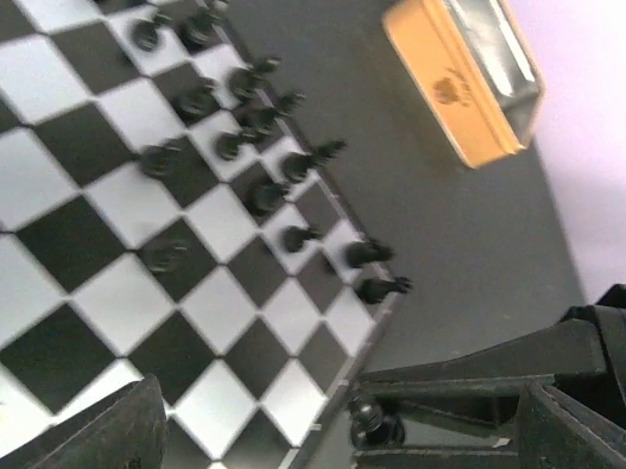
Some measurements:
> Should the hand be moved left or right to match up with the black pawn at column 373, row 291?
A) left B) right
B
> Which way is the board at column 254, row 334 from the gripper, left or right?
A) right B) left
B
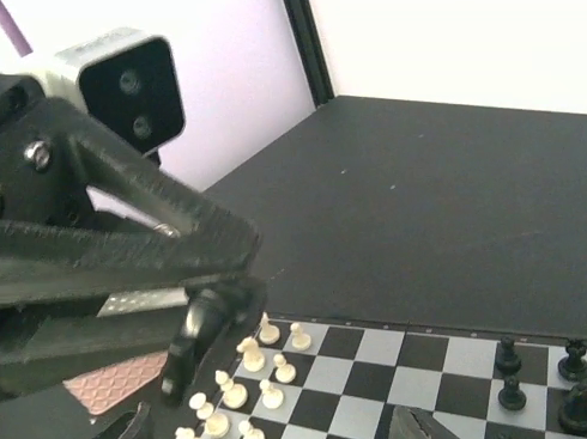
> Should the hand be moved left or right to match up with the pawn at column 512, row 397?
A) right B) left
A
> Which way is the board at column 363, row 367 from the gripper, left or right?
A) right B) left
A
